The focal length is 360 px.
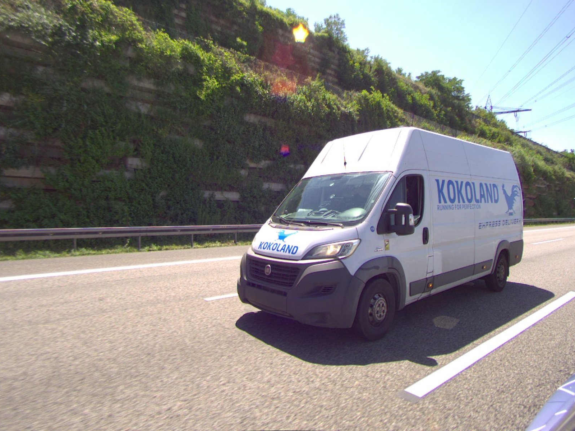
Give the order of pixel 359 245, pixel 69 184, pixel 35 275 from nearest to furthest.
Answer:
pixel 359 245 → pixel 35 275 → pixel 69 184

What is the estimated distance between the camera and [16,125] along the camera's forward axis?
41.6 ft

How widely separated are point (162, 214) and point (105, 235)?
4.28 metres

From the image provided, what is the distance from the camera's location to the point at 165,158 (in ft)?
51.7

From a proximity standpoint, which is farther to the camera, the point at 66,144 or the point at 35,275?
the point at 66,144

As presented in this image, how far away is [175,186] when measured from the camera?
1629 centimetres

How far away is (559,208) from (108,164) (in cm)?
6812

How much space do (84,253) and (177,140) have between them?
292 inches

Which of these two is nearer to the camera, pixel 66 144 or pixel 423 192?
pixel 423 192

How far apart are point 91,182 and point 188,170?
4067 millimetres

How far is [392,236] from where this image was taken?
14.4 feet

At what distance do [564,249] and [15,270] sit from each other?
18298 millimetres

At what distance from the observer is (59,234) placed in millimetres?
10621

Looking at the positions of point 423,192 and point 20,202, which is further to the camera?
point 20,202

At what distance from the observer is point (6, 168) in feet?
40.6

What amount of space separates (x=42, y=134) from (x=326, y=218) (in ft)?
42.1

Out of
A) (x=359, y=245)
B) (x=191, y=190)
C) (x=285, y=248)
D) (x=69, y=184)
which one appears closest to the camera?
(x=359, y=245)

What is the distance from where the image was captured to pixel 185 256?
415 inches

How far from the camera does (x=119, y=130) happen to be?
48.8 ft

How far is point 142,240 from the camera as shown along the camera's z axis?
14.1 meters

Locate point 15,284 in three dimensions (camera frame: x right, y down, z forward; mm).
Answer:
(-5057, 1240, 6592)

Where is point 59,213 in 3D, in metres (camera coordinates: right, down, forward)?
(-8.29, -0.07, 12.88)

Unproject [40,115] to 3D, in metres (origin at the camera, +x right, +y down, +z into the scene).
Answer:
(-9.05, -3.51, 12.94)
